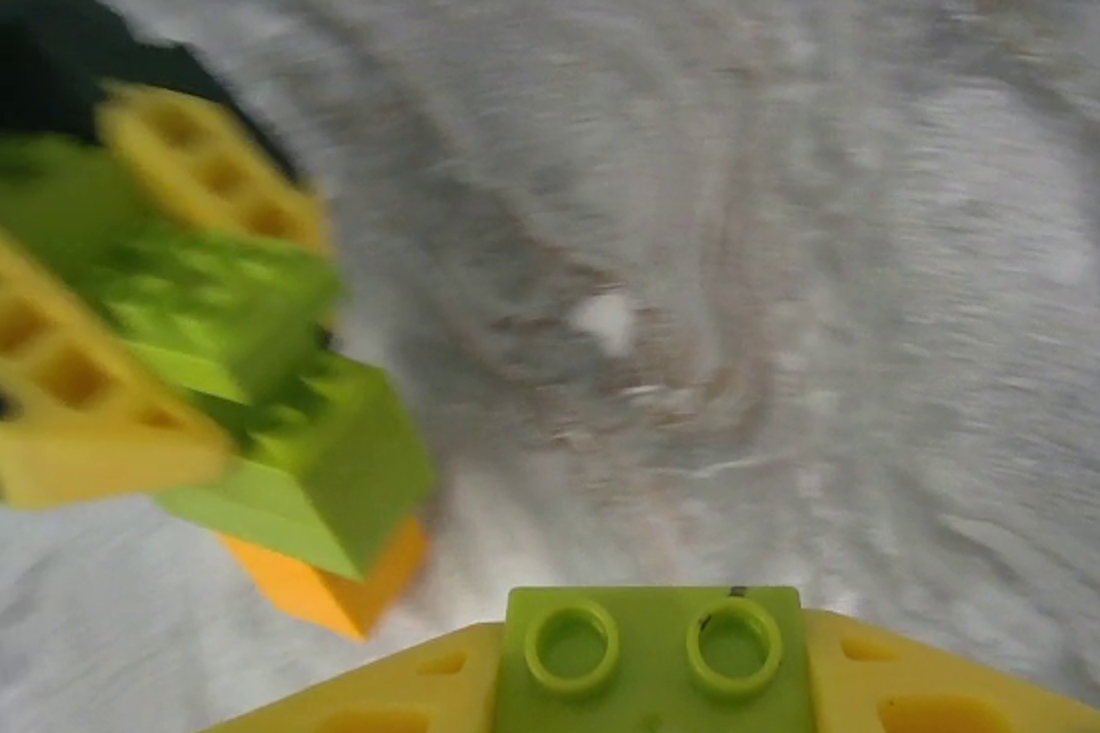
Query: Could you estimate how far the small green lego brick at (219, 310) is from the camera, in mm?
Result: 139 mm
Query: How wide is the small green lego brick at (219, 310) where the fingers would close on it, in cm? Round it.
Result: 4 cm
